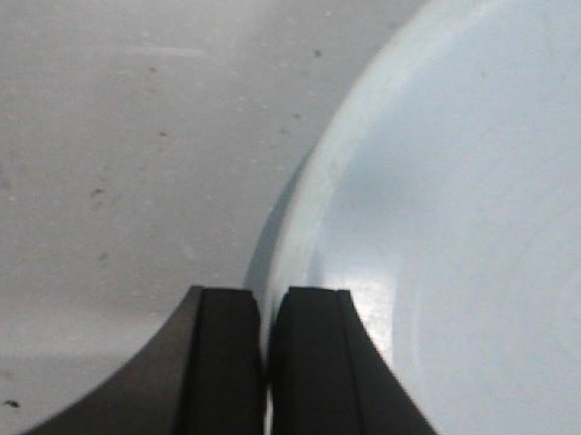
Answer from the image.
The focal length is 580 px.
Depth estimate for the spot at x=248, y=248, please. Close to 13.3 centimetres.
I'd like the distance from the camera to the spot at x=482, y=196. Looks like 13.9 centimetres.
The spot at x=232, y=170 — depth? Estimated at 12.8 centimetres.
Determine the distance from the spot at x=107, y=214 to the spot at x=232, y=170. About 2.9 centimetres, straight-line.
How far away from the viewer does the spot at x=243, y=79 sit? That's 12.4 centimetres.
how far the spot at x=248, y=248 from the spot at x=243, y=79 approx 3.8 centimetres
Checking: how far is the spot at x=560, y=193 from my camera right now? Depth: 14.2 centimetres.
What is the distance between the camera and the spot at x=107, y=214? The depth is 12.5 centimetres.
